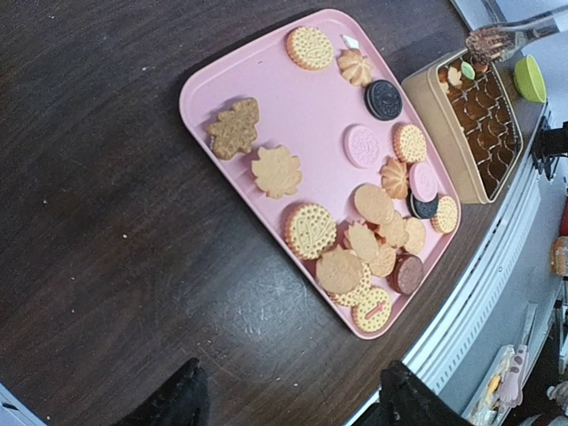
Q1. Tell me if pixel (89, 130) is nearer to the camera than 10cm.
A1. No

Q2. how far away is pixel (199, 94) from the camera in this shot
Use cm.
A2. 21.8

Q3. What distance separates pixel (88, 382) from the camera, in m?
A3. 0.184

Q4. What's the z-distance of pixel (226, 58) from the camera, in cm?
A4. 21.6

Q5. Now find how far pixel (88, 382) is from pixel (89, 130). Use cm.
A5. 20.4

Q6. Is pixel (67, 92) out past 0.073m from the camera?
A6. Yes

